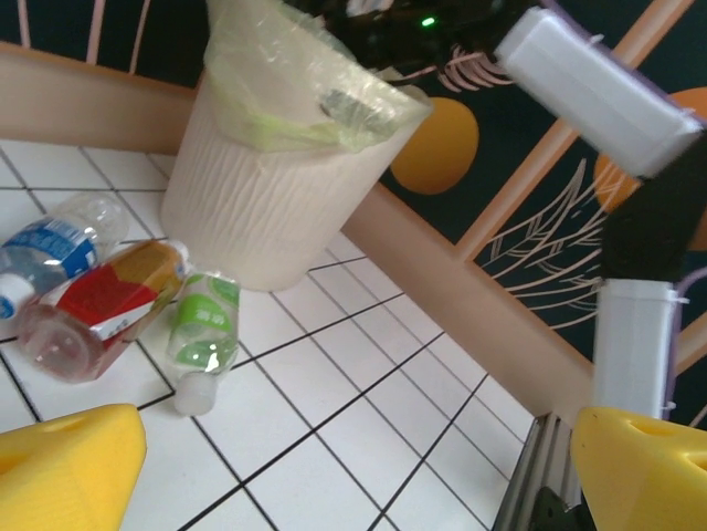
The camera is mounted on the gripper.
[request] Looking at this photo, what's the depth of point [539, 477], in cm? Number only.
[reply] 58.9
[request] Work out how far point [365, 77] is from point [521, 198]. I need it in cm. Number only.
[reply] 45.1
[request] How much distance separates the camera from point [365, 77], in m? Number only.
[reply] 0.393
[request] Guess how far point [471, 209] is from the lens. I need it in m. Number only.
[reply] 0.790
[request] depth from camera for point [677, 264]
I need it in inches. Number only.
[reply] 13.9
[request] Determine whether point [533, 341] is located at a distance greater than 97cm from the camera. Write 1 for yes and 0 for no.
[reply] 0
